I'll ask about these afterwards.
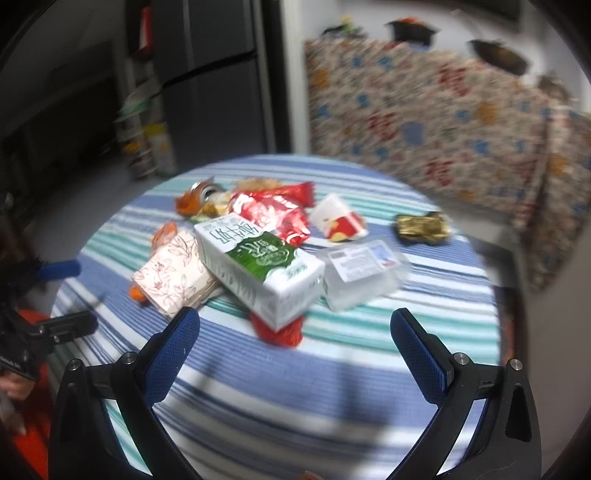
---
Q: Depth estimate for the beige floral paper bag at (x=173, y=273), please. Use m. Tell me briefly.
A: 0.196m or so.
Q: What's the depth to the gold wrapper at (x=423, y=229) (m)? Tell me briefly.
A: It's roughly 0.264m from the lens.
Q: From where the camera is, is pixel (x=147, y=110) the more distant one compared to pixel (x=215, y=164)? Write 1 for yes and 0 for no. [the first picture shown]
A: 1
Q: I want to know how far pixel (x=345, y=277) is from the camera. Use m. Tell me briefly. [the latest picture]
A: Roughly 0.198m.
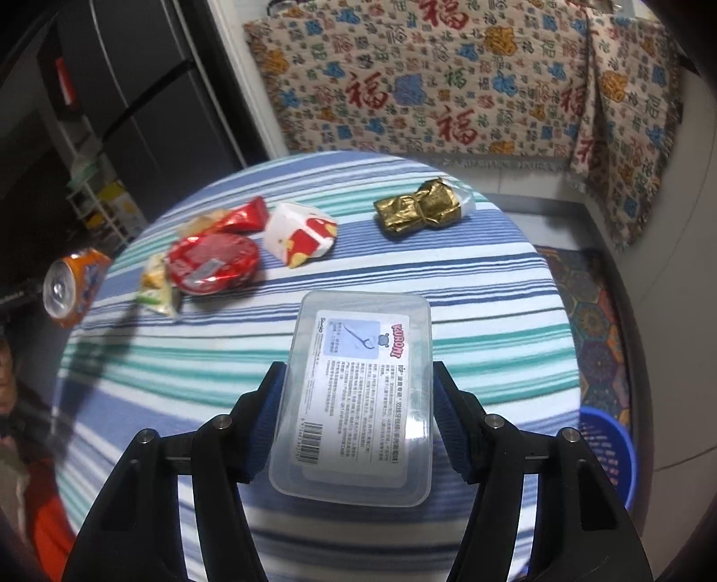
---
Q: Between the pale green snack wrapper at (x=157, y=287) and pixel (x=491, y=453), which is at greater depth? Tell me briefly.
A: The pale green snack wrapper at (x=157, y=287) is more distant.
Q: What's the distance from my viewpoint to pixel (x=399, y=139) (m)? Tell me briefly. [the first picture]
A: Looks like 0.699m.
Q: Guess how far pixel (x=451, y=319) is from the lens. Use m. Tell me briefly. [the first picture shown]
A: Estimated at 0.182m.
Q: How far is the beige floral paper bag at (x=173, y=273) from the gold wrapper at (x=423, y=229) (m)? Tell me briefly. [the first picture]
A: The distance is about 0.296m.
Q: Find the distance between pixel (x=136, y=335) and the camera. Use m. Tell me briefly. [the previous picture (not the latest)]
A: Roughly 0.184m.
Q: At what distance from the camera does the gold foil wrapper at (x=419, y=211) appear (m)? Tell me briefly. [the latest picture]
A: The depth is 0.233m.
